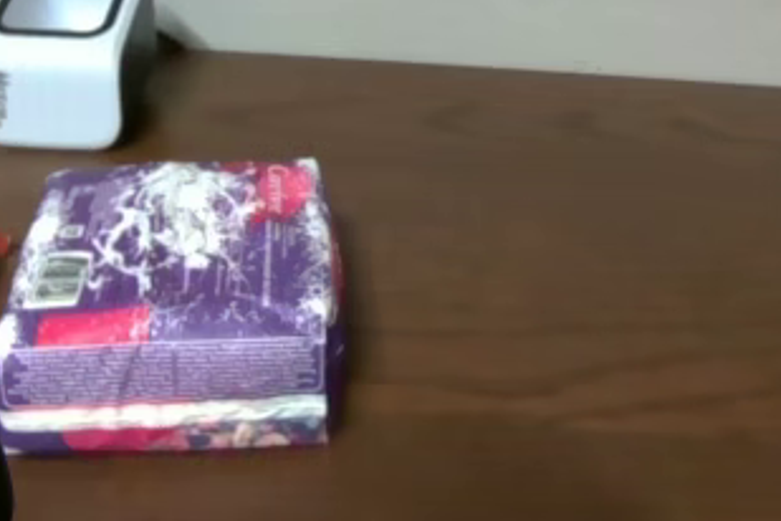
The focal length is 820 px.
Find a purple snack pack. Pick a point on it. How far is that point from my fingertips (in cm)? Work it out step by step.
Where the fingertips would meet: pixel (402, 490), depth ≈ 9.5 cm
Purple snack pack: pixel (163, 352), depth ≈ 27.0 cm
Ahead = object depth − fingertip depth = 27.0 − 9.5 = 17.5 cm
Right of the fingertips ≈ -7.9 cm
Down from the fingertips ≈ 1.9 cm
Straight-line distance = √(ahead² + right² + down²) = √(17.5² + (-7.9)² + 1.9²) = 19.3 cm
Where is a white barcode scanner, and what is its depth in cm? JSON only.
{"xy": [61, 44], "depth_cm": 45.4}
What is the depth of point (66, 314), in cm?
27.3
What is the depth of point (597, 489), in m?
0.291
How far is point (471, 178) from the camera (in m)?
0.472
